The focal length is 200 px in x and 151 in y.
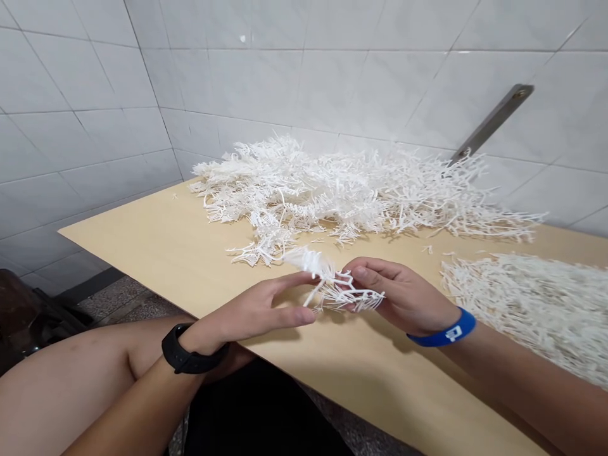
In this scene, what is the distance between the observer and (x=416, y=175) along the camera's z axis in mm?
442

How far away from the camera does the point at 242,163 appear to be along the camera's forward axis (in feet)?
1.47

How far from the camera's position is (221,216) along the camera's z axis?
0.40 meters

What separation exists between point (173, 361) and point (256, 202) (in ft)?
1.03

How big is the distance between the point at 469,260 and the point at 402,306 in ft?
0.96

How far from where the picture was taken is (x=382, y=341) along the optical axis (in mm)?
259

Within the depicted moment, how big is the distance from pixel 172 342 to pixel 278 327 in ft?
0.38

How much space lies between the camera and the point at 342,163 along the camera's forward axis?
498 mm

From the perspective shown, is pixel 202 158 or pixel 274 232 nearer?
pixel 274 232

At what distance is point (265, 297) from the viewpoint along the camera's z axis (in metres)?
0.20

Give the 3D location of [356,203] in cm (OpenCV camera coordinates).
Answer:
(8.7, -5.4, 36.3)

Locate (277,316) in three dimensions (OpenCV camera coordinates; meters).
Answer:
(-0.023, 0.100, 0.168)

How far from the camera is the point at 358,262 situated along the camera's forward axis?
0.737ft

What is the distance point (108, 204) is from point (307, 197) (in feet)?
2.88

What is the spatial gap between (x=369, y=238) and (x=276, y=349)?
303 millimetres

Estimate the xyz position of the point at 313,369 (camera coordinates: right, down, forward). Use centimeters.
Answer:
(0.9, 20.5, 21.9)

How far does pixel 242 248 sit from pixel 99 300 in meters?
1.16

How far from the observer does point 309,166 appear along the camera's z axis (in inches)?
14.77

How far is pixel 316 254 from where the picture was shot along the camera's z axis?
0.36 m
